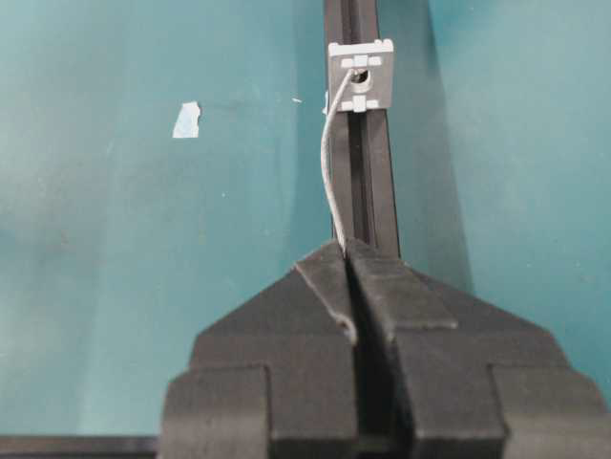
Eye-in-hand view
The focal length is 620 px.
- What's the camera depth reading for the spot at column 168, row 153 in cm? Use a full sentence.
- The camera is separated from the spot at column 168, row 153 by 25.1cm.
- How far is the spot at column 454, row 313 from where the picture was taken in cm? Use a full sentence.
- From where the picture was taken, the spot at column 454, row 313 is about 9.6cm away.
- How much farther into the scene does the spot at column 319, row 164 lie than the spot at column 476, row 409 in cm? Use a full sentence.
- Depth-wise, the spot at column 319, row 164 exceeds the spot at column 476, row 409 by 16.9cm.
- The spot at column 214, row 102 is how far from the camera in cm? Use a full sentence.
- The spot at column 214, row 102 sits 26.1cm from the camera.
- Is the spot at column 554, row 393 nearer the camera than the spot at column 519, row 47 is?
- yes
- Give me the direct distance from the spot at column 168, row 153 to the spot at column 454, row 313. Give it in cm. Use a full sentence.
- A straight line from the spot at column 168, row 153 to the spot at column 454, row 313 would be 17.9cm long.
